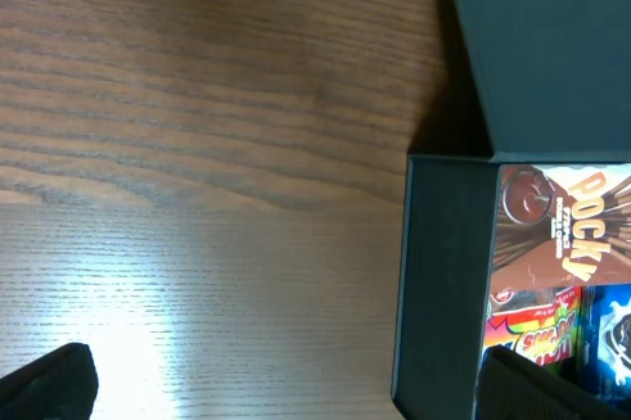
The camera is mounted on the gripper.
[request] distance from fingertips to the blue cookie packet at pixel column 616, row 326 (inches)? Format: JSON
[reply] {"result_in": 11.8}
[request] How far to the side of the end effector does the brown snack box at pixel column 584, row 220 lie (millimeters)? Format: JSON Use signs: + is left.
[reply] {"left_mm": -175}
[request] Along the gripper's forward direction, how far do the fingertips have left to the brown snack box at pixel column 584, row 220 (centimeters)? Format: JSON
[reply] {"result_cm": 14.6}
